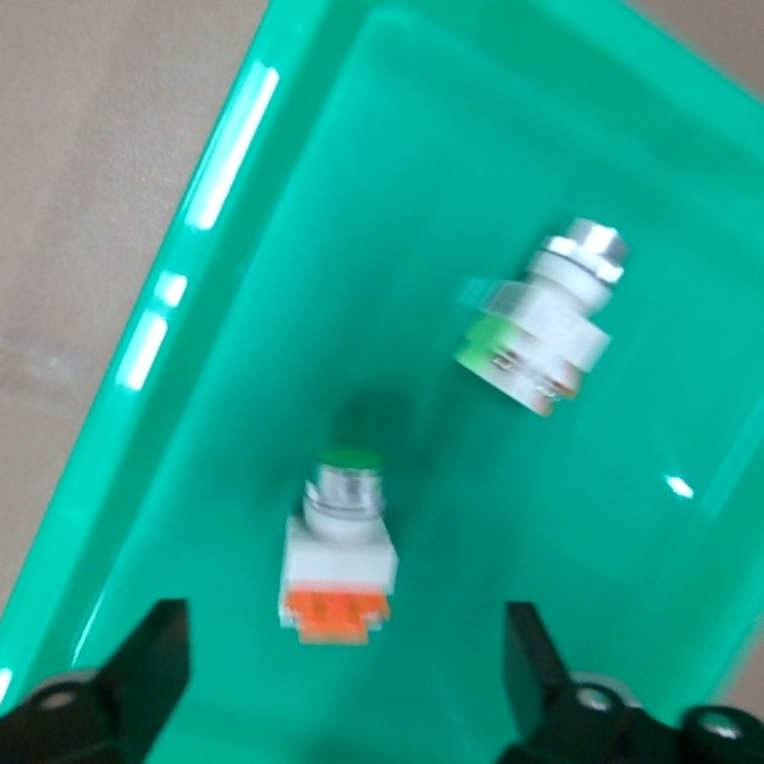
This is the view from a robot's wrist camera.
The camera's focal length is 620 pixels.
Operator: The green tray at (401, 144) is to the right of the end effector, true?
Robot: yep
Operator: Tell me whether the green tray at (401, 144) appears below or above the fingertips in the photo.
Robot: above
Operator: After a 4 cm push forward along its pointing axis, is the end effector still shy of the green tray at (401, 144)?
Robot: yep
